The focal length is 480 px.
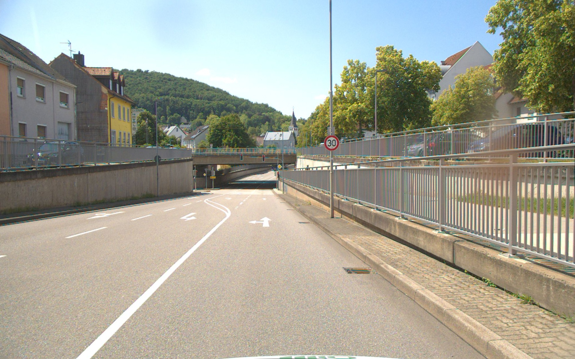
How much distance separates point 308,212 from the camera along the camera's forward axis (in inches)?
858

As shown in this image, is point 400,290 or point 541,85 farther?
point 541,85

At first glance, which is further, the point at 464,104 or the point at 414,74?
the point at 464,104

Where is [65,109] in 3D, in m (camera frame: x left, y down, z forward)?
(19.92, -5.65, 42.46)

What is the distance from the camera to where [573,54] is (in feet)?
55.2

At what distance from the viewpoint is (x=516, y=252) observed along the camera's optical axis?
19.7 ft

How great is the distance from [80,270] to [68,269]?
31cm

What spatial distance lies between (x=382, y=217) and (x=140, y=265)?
6061mm

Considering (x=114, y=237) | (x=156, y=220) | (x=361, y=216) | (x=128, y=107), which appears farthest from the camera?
(x=128, y=107)

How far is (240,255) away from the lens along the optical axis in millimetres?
10117

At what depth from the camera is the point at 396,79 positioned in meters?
30.6

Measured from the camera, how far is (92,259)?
9528mm

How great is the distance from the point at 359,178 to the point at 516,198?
9733 millimetres

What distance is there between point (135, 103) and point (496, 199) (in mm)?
66864

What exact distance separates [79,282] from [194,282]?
66.6 inches

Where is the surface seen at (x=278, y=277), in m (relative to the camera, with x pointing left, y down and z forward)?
(0.22, 1.55, 7.77)

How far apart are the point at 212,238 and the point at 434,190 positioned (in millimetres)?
6370

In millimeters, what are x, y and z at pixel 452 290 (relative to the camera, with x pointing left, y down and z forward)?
(-2063, 1396, 6234)

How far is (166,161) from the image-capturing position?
4778 cm

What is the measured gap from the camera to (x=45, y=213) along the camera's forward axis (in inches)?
789

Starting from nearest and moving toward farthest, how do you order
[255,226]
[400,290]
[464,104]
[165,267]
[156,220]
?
1. [400,290]
2. [165,267]
3. [255,226]
4. [156,220]
5. [464,104]

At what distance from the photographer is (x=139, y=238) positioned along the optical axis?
42.2 ft

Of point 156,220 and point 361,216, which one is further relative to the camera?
point 156,220
